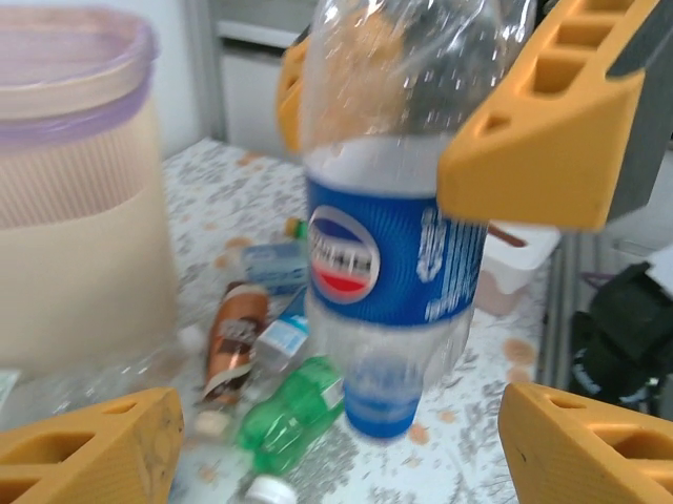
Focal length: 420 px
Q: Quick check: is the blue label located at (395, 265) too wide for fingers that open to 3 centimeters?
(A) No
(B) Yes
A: B
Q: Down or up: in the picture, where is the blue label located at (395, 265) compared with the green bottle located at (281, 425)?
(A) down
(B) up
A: B
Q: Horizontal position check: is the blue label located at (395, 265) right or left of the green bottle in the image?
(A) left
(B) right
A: B
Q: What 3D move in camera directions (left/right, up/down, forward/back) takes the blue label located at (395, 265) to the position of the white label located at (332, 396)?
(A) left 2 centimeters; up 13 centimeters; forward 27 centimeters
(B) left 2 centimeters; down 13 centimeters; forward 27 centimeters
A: B
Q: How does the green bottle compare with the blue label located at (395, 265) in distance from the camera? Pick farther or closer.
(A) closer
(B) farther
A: B
